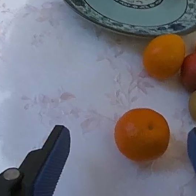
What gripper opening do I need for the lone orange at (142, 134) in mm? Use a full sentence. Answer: The breadth of the lone orange at (142, 134) is about 34 mm.
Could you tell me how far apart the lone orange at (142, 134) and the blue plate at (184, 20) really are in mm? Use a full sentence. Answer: The 3D distance between the lone orange at (142, 134) and the blue plate at (184, 20) comes to 141 mm.
